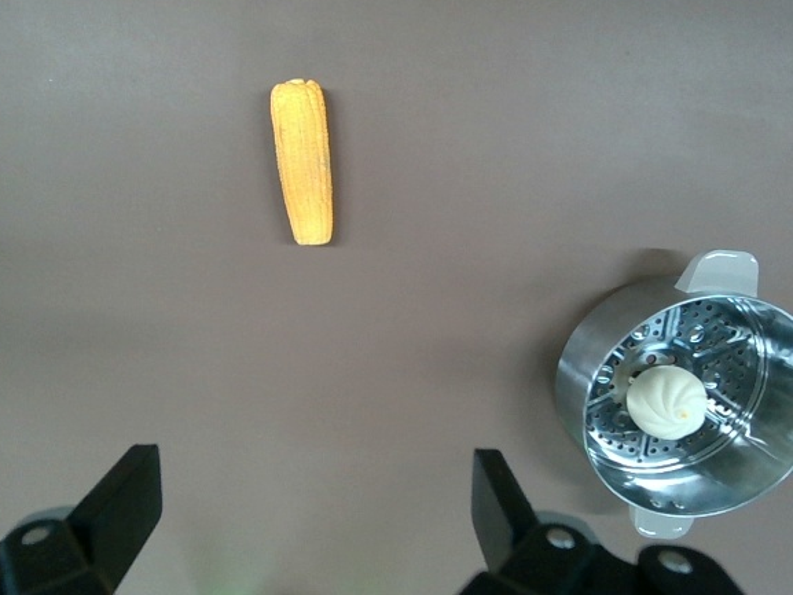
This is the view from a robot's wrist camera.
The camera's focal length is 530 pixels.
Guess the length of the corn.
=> 0.152 m
